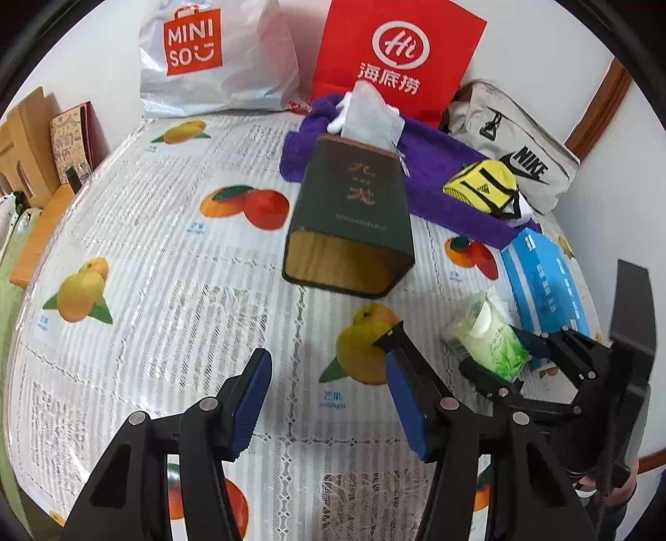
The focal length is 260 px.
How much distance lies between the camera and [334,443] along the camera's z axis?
141 millimetres

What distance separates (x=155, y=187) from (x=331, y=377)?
0.812ft

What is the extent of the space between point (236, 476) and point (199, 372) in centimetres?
7.1

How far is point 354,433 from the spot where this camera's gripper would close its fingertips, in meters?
0.06

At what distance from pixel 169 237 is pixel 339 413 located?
0.19m

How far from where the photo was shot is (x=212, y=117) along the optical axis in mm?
283

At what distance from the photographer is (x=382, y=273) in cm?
16.8

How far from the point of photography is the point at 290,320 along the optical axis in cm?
17.6

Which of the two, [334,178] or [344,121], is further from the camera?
[344,121]

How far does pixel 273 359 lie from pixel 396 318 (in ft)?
0.32

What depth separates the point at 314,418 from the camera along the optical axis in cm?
14.6

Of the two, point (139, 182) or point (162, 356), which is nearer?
point (162, 356)

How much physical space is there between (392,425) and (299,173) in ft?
0.77

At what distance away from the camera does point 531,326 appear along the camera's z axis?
0.706ft

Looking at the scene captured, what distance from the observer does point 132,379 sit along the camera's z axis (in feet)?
0.41

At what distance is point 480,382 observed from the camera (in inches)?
6.17

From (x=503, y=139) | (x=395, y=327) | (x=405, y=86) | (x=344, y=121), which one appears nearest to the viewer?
(x=395, y=327)

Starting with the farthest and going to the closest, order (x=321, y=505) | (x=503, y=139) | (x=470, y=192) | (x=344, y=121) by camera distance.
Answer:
1. (x=503, y=139)
2. (x=470, y=192)
3. (x=344, y=121)
4. (x=321, y=505)

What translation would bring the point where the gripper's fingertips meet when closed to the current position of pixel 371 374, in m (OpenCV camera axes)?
(0.029, 0.024, 0.038)

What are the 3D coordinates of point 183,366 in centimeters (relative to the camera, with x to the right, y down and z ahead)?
(-9.4, 5.0, 14.1)

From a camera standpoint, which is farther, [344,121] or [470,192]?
[470,192]

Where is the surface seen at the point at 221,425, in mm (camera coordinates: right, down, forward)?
(-35, 44, 69)

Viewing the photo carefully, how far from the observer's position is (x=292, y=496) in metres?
0.12

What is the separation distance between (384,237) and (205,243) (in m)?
0.14

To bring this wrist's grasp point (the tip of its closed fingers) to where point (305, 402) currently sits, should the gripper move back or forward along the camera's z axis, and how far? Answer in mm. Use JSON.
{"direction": "forward", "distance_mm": 20}

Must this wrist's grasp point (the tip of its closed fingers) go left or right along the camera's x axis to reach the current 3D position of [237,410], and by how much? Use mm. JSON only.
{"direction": "left", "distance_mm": 30}

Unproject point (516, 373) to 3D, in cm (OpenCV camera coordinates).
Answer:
(15.9, 7.2, 16.5)
